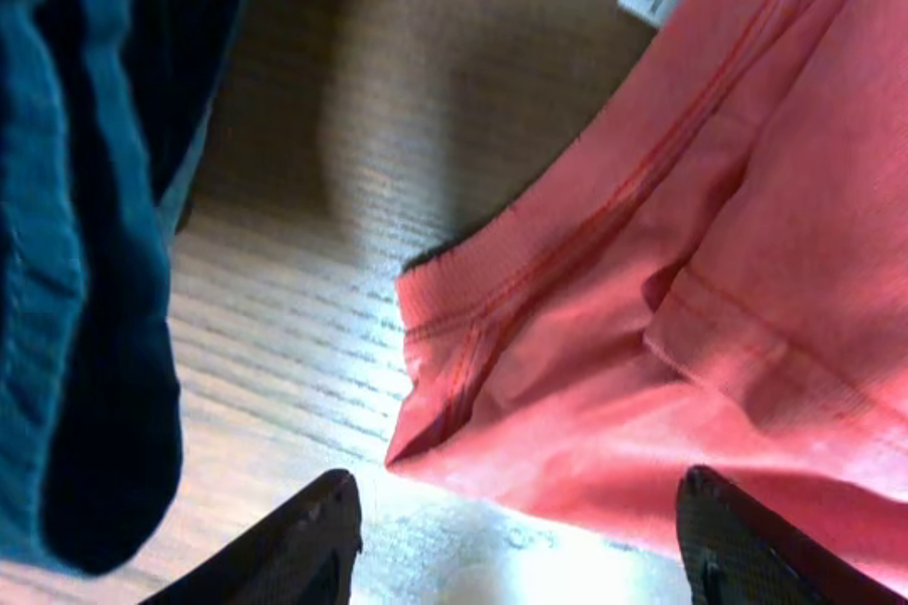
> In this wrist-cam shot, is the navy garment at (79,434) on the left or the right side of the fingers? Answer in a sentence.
In the photo, the navy garment at (79,434) is found to the left of the gripper.
